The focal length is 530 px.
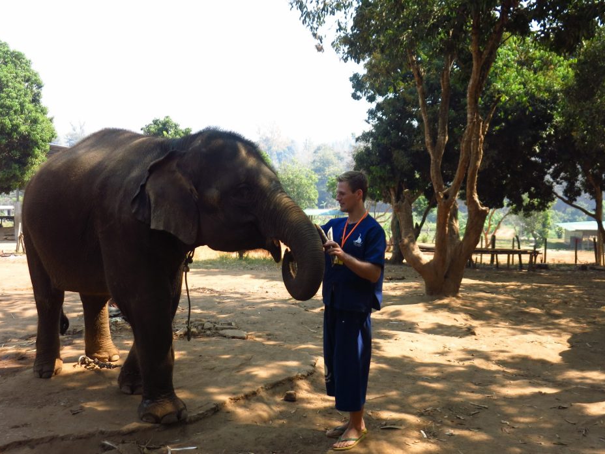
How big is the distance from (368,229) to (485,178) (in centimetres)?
1698

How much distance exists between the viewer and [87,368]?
213 inches

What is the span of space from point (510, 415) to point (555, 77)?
15.1 meters

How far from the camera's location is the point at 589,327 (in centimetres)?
892

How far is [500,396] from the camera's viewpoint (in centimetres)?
519

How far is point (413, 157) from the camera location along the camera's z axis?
61.0ft

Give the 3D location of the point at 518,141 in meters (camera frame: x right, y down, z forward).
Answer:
(7.42, -2.94, 18.20)

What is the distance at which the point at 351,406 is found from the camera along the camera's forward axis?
3.69m

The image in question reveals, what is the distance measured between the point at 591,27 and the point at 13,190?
2561 cm

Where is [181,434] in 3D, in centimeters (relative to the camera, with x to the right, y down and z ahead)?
(-91, 157, 397)

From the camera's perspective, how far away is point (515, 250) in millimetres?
21557

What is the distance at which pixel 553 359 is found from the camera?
22.2 feet

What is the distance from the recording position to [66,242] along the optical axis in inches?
180

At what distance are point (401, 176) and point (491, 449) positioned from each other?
631 inches

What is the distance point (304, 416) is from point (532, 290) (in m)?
11.0

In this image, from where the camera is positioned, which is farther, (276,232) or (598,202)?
(598,202)

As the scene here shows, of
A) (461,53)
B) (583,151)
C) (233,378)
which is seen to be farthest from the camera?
(583,151)

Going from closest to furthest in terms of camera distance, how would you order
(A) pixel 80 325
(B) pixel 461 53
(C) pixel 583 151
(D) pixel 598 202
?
(A) pixel 80 325
(B) pixel 461 53
(C) pixel 583 151
(D) pixel 598 202

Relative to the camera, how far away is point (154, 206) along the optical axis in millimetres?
3755

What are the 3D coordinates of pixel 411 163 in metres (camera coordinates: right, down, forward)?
(3.80, -2.23, 18.55)

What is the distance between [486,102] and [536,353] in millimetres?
12224

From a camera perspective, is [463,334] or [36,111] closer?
[463,334]

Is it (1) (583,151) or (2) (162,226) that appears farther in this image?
(1) (583,151)
